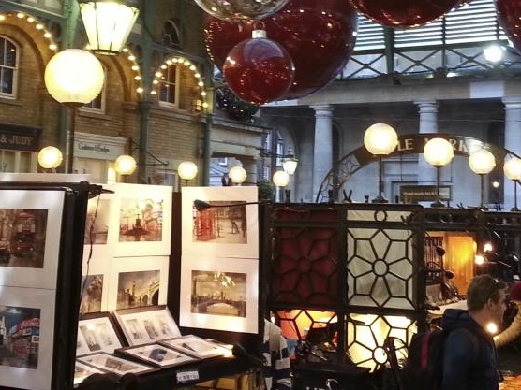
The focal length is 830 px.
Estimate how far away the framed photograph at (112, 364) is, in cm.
322.1
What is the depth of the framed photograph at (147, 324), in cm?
379.7
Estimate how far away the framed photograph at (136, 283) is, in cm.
387.7
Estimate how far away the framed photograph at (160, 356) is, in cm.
344.9
